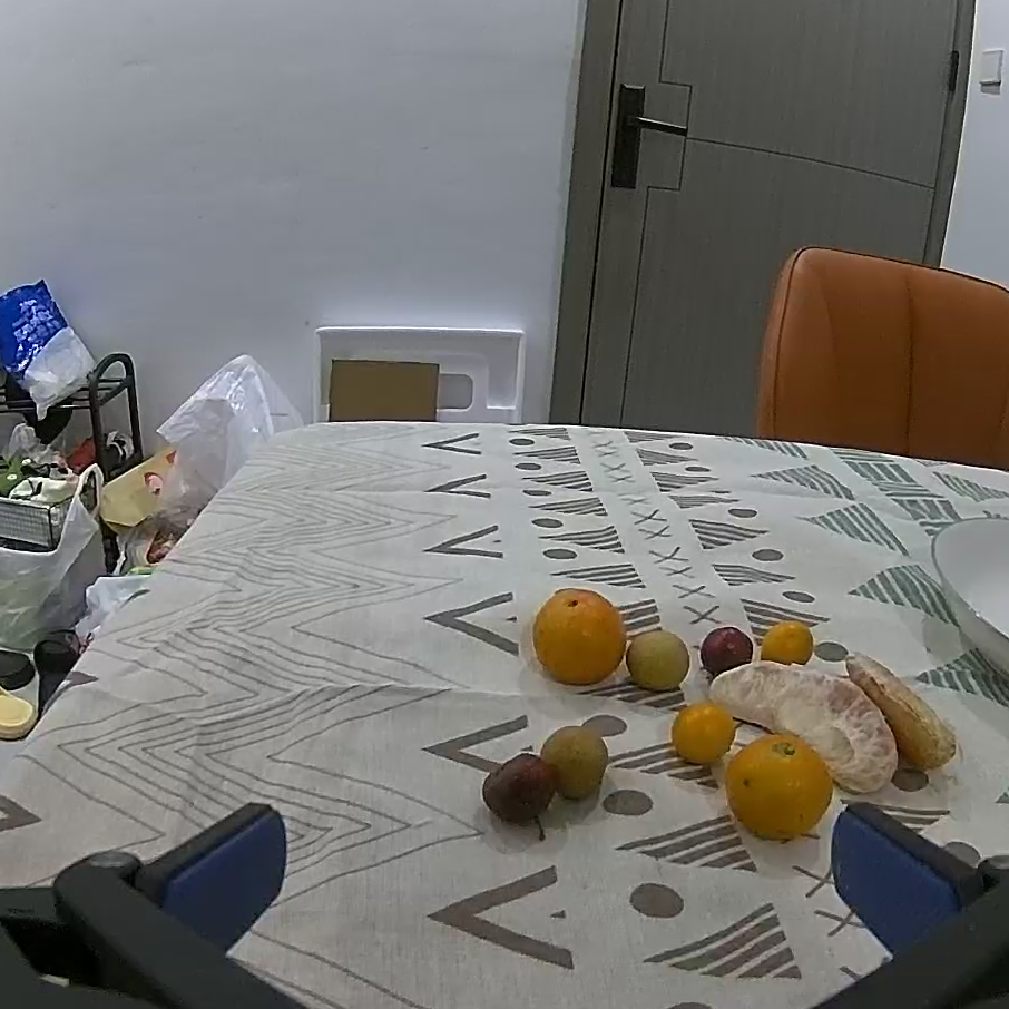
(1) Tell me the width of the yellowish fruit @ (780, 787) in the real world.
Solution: 37 mm
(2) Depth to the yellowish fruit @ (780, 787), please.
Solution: 284 mm or so.
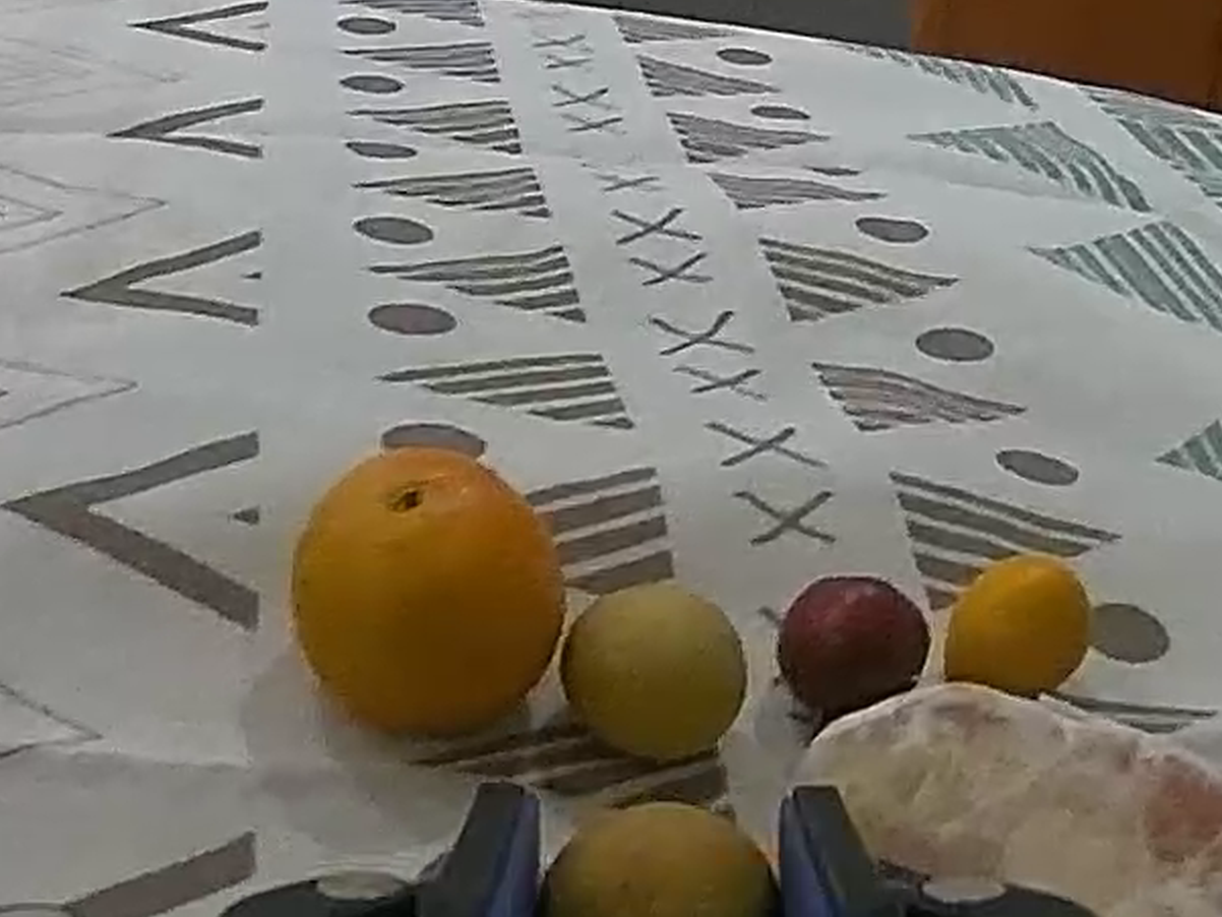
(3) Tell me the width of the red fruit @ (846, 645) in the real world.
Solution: 24 mm
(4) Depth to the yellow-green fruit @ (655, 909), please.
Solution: 127 mm or so.
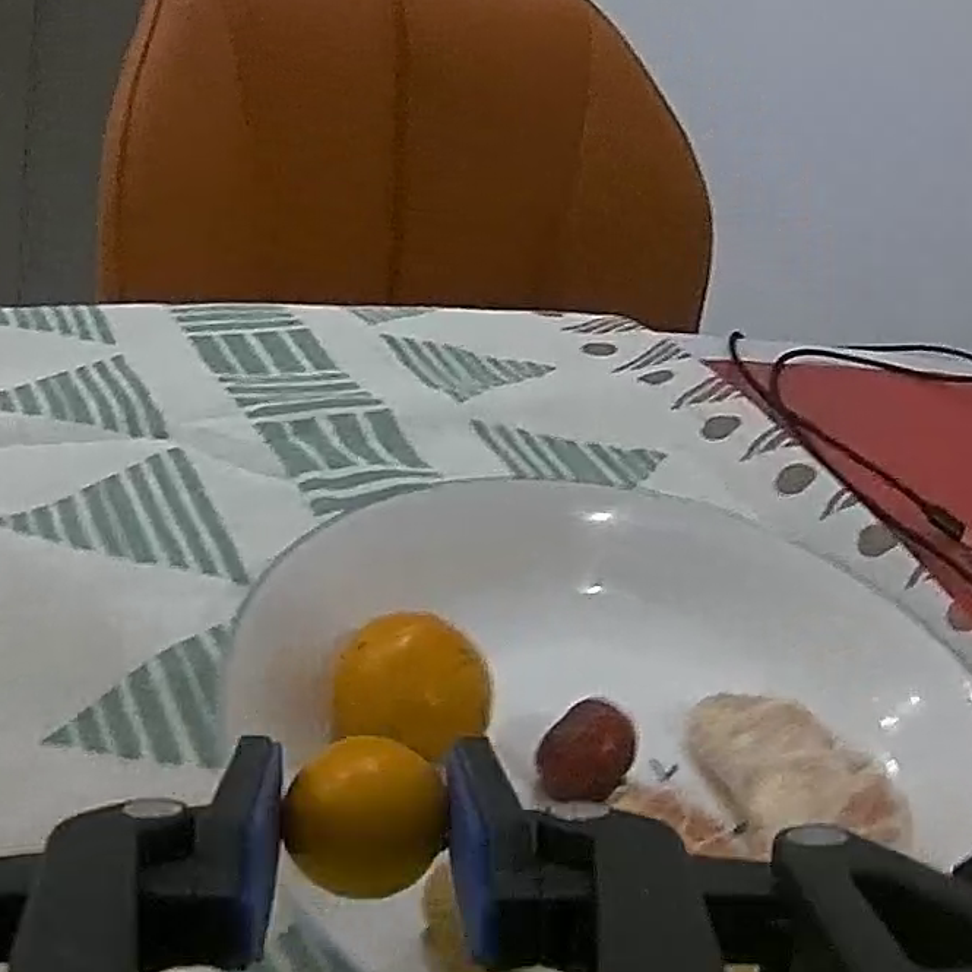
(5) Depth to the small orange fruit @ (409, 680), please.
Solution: 243 mm or so.
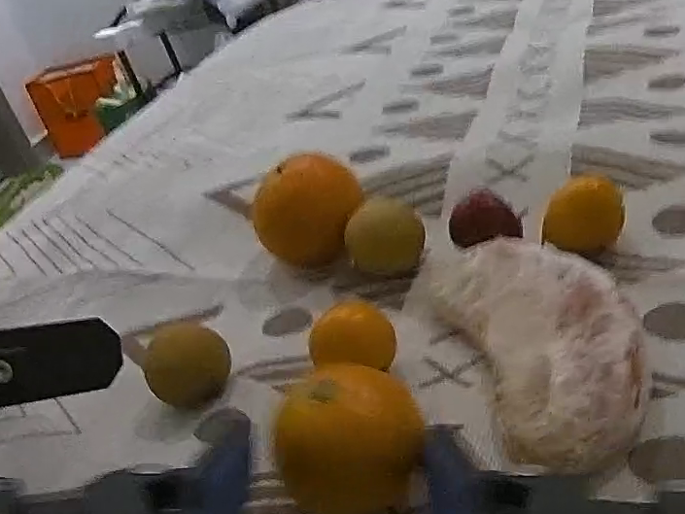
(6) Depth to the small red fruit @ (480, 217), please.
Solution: 230 mm or so.
